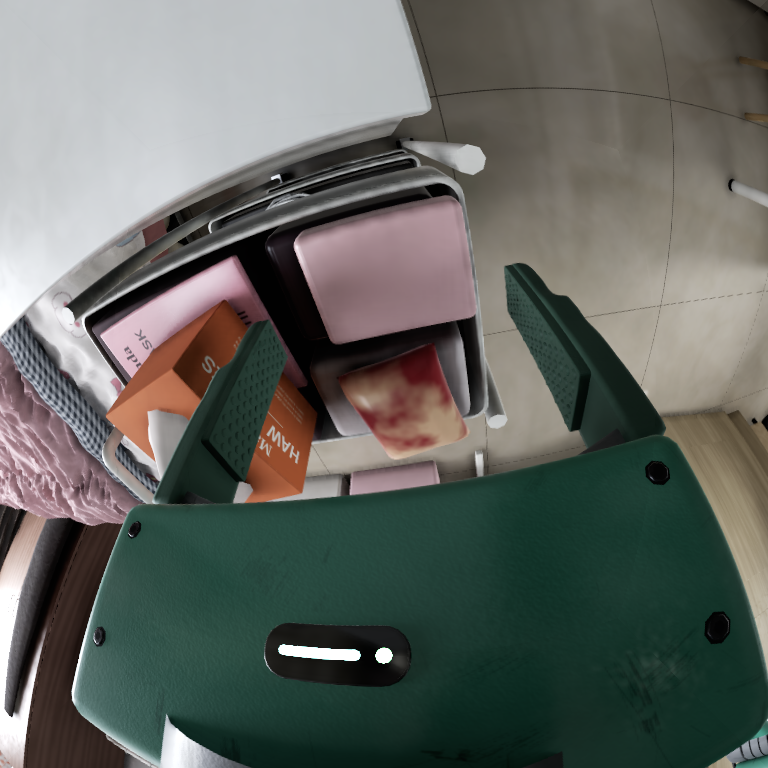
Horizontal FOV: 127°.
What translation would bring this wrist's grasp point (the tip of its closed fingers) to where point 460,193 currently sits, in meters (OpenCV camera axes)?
(0.037, -0.065, 0.010)

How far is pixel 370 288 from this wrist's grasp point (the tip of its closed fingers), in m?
0.034

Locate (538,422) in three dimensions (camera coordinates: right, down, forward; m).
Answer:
(0.596, 0.148, 1.241)

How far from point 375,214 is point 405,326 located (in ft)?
0.203

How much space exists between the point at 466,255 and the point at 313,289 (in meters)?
0.079

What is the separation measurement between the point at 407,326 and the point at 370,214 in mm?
63

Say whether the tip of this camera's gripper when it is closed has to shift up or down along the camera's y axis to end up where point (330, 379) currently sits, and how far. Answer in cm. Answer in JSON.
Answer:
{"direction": "down", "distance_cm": 2.7}

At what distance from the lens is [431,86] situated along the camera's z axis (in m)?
0.564

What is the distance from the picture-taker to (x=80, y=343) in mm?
469

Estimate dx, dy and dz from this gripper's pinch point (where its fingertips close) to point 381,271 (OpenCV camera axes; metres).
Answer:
(-0.003, -0.025, 0.021)

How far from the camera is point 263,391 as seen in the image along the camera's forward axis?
0.421 ft

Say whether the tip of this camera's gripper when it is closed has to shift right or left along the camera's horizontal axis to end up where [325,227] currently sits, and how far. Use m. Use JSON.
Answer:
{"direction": "left", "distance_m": 0.030}

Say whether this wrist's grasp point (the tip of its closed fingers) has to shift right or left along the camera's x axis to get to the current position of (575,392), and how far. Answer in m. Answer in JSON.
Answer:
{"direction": "right", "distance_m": 0.047}

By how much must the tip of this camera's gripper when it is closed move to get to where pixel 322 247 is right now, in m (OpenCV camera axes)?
(-0.031, -0.035, 0.013)

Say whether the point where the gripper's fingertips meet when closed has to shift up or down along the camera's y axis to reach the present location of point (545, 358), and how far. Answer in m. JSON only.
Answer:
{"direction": "down", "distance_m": 0.022}

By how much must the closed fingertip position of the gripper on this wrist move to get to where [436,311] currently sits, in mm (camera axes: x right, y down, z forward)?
(26, -8, 35)

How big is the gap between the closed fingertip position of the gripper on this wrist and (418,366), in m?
0.048

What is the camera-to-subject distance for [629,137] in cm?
57.4

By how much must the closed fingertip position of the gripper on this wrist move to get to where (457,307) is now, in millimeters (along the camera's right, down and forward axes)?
(37, -10, 33)

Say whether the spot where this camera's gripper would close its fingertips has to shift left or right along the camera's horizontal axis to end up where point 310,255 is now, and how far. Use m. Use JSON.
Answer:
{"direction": "left", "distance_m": 0.037}
